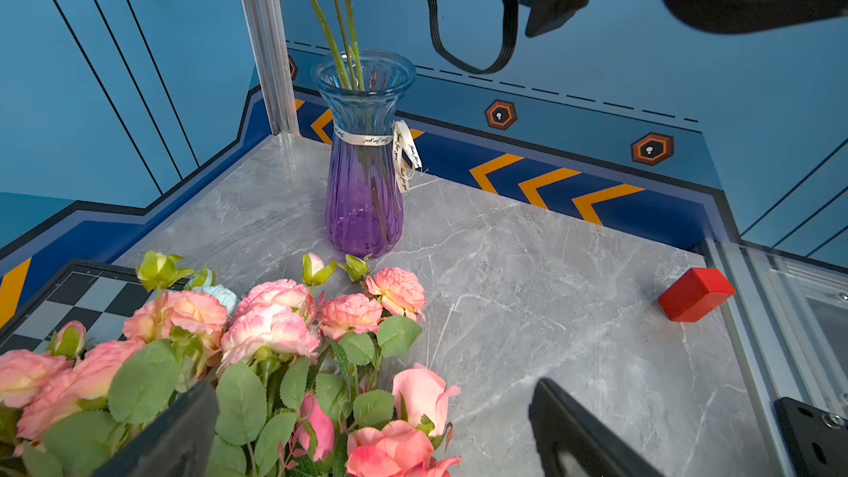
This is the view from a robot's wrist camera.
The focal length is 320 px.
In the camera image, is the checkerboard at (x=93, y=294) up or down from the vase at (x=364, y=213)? down
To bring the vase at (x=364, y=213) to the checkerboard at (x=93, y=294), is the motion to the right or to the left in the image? left
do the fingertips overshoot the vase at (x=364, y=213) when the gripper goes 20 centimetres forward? Nope
